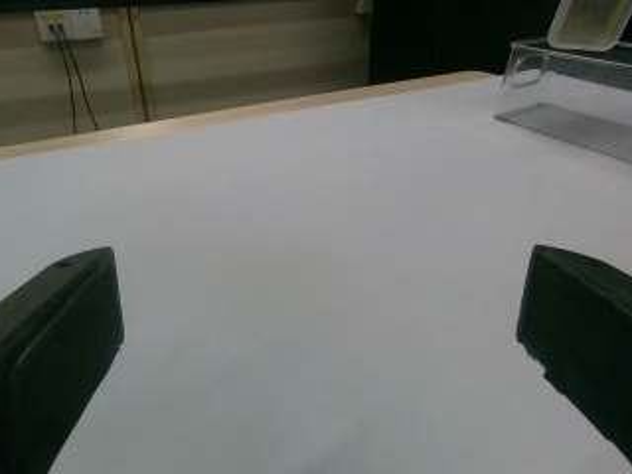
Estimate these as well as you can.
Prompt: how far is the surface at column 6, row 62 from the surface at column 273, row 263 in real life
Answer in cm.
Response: About 129.4 centimetres.

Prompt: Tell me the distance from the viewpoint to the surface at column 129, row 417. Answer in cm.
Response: About 16.1 centimetres.

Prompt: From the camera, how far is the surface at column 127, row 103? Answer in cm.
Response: About 136.9 centimetres.

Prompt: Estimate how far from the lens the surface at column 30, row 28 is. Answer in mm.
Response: About 1104 millimetres.

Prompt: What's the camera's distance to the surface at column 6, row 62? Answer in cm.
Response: About 110.3 centimetres.

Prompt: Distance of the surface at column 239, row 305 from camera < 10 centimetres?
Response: No.

